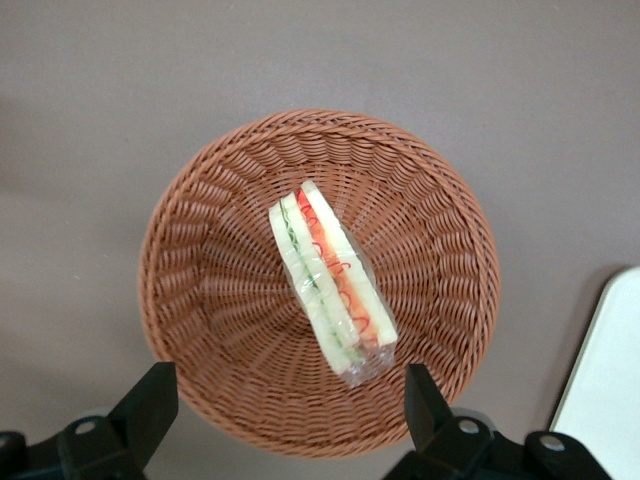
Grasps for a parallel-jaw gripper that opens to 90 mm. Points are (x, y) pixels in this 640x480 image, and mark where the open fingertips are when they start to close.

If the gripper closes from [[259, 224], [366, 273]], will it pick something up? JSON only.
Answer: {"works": false, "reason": "finger_hits_object"}

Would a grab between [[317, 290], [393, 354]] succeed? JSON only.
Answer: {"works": false, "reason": "slips"}

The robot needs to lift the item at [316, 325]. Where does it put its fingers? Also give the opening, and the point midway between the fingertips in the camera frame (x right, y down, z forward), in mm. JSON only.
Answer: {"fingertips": [[312, 346], [393, 275]], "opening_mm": 74, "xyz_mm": [20, 46, 266]}

